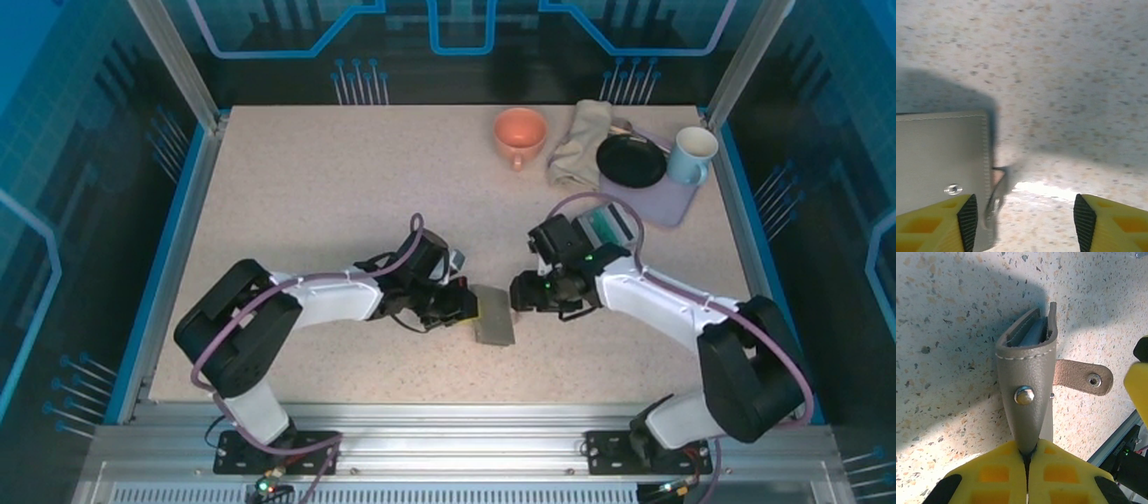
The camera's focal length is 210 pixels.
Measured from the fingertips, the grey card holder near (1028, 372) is 4.5 cm away.
